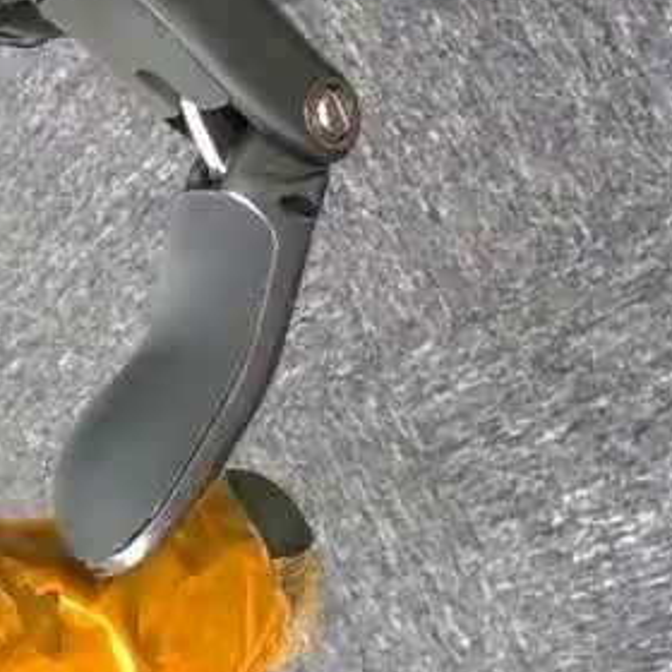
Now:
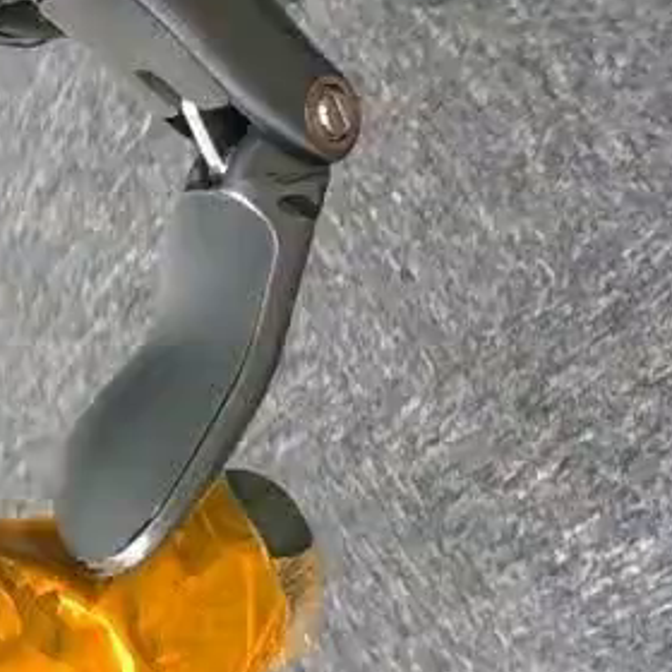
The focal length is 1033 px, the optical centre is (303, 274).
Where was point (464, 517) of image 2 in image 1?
[463, 467]
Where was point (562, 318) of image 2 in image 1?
[592, 279]
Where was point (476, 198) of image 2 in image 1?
[518, 145]
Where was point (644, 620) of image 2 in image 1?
[634, 590]
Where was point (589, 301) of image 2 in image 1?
[623, 265]
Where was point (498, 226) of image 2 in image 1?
[537, 177]
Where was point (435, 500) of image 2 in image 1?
[436, 447]
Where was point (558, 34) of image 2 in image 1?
out of view
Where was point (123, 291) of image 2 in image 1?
[137, 199]
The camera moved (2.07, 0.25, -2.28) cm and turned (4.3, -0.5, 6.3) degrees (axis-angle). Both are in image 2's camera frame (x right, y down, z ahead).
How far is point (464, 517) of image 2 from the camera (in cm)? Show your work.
Match in image 1: (463, 467)
Lens distortion: small
Without the rotation = (463, 467) rotated by (-4.3, 0.5, -6.3) degrees = (500, 529)
Shift in x = 500 - 464 = 36 px
Pixels from centre = 500 - 303 = 197 px
Depth = (focal length * move right - pixels from centre * move ahead) / shift = (1033 * 2.07 - 197 * (-2.28)) / 36 = (2138.31 - (-449.16)) / 36 = 2587.47 / 36 = 71.9 cm
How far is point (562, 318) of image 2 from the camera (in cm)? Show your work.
Match in image 1: (592, 279)
Lens distortion: small
Without the rotation = (592, 279) rotated by (-4.3, 0.5, -6.3) degrees = (605, 324)
Shift in x = 605 - 562 = 43 px
Pixels from centre = 605 - 303 = 302 px
Depth = (focal length * move right - pixels from centre * move ahead) / shift = (1033 * 2.07 - 302 * (-2.28)) / 43 = (2138.31 - (-688.56)) / 43 = 2826.87 / 43 = 65.7 cm
